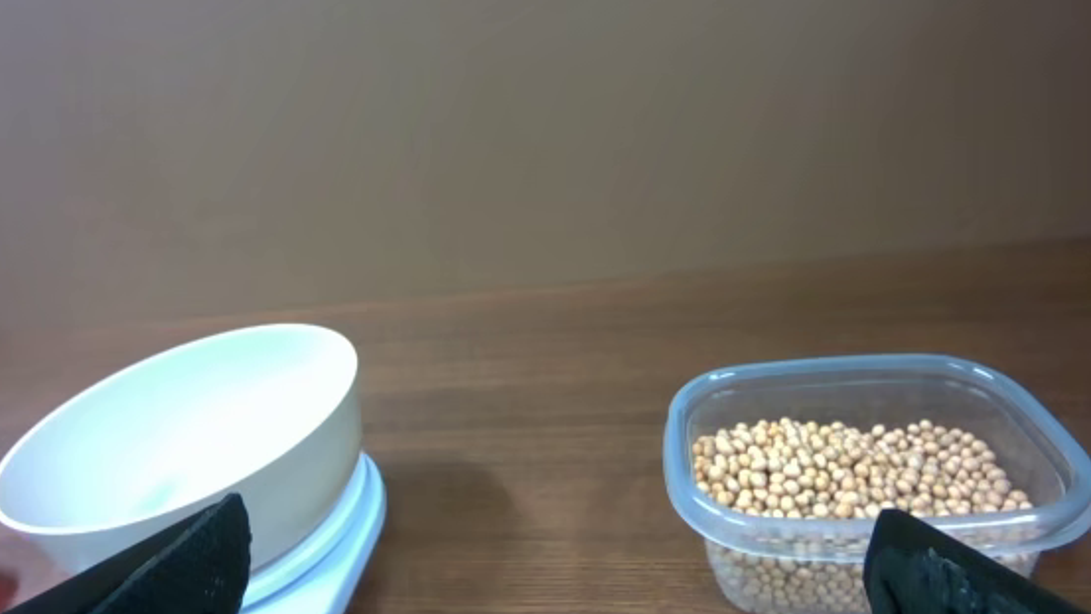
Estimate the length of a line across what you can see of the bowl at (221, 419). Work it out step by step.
True size ≈ 16.5 cm
Opposite edges: (12, 450), (359, 446)
Apparent size = √((359 - 12)² + (450 - 446)²) = 347 px
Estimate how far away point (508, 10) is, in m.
0.533
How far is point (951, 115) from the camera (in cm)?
53.5
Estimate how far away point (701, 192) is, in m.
0.588
